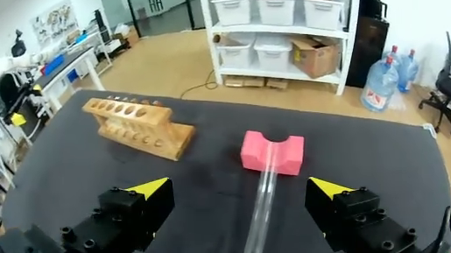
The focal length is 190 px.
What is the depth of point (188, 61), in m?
2.262
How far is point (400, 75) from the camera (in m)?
1.340
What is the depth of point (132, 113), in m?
0.245
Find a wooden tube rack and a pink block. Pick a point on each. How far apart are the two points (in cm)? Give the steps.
Wooden tube rack: pixel (145, 135), depth ~ 30.5 cm
Pink block: pixel (289, 151), depth ~ 23.3 cm
Gap in the image plane ~ 24.1 cm
Depth gap = 30.5 - 23.3 = 7.2 cm
Total distance = sqrt(gap in the image plane**2 + depth gap**2) = sqrt(24.1**2 + 7.2**2) = 25.2 cm
